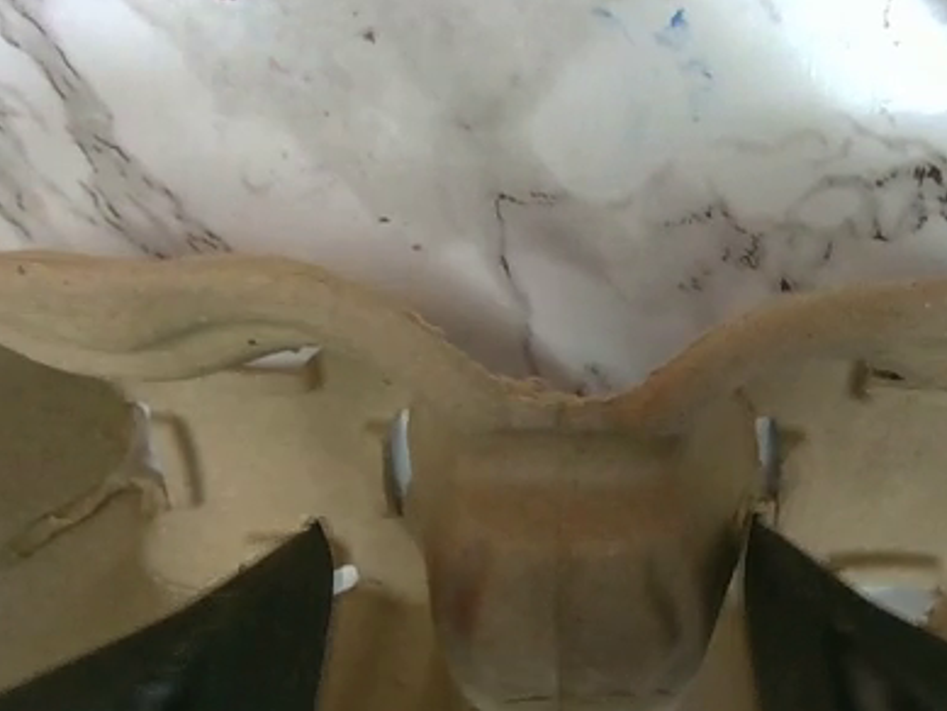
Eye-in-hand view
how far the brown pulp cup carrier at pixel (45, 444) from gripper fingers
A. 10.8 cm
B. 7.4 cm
B. 7.4 cm
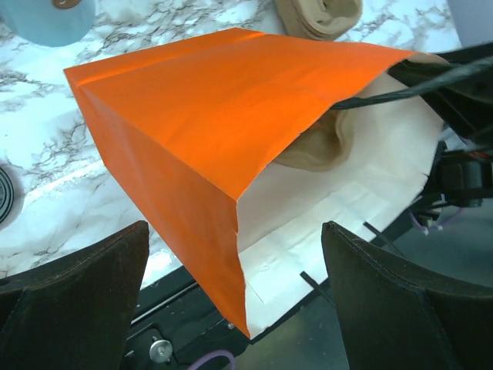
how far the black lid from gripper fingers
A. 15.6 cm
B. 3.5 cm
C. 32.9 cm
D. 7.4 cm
C. 32.9 cm
